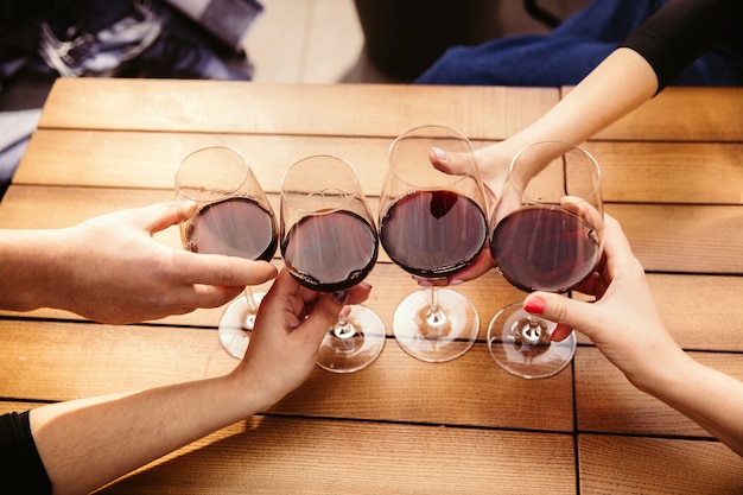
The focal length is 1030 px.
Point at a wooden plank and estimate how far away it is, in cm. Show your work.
Pixel: (289, 107)
Edge pixels: (46, 103), (548, 107)
Span in pixels = sqrt((548 - 46)^2 + (107 - 103)^2) = 502 px
Actual span ≈ 73.0 cm
Distance = focal length * actual span / span in pixels = 1030 * 73.0 / 502 = 149.8 cm
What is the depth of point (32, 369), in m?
1.276
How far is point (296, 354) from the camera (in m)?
1.183
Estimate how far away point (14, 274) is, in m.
1.172
